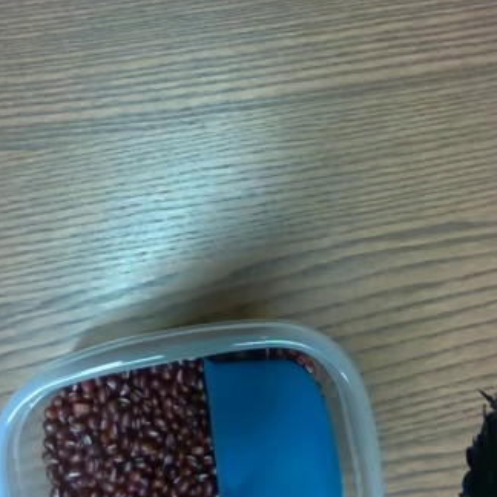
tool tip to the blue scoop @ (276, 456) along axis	70 mm
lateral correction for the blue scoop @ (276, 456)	right by 15 mm
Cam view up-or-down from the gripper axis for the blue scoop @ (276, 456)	down
